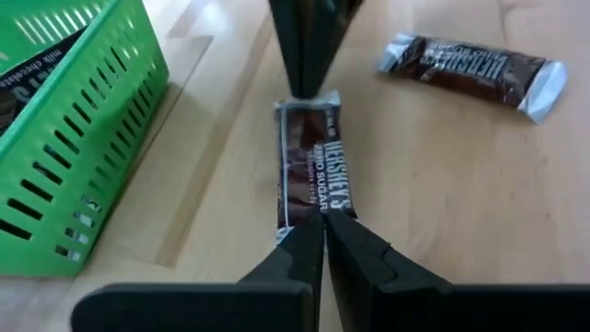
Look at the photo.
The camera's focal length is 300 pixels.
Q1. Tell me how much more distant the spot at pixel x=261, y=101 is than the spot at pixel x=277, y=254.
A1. 8.4cm

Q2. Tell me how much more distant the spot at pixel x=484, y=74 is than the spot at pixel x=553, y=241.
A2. 3.5cm

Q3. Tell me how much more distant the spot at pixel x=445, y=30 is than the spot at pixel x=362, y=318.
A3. 9.1cm

